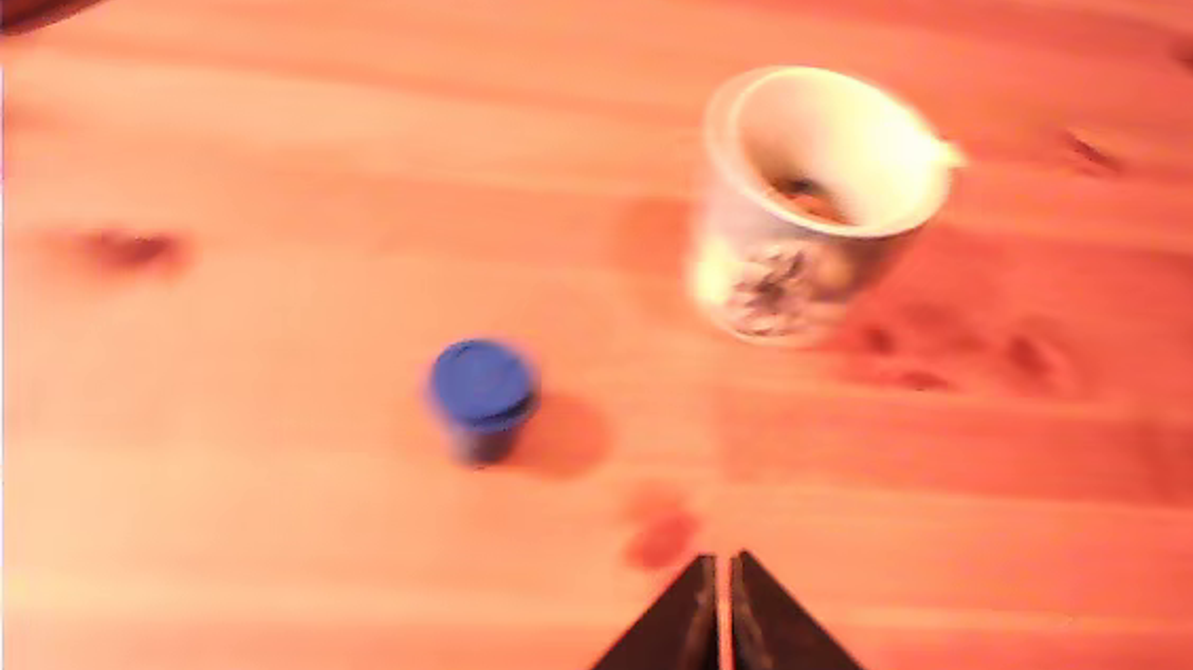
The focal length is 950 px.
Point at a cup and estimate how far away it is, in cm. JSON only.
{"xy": [826, 172], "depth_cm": 39.7}
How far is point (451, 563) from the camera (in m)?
0.317
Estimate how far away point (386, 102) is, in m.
0.422
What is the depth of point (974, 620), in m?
0.344
